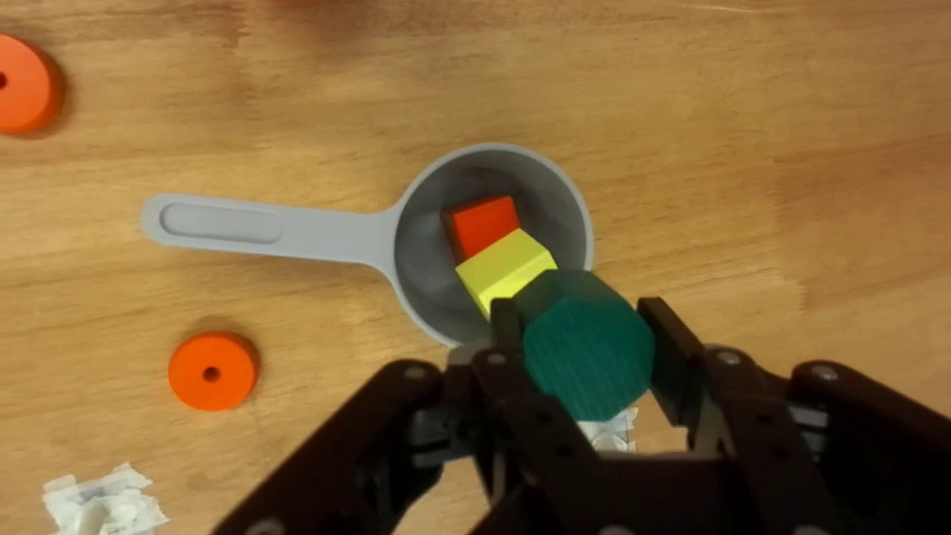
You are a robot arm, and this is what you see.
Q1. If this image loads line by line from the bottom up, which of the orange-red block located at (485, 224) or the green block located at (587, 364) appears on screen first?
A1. the green block

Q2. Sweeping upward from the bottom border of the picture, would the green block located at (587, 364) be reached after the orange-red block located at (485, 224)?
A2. no

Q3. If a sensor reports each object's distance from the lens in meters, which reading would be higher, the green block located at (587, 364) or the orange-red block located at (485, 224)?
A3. the orange-red block

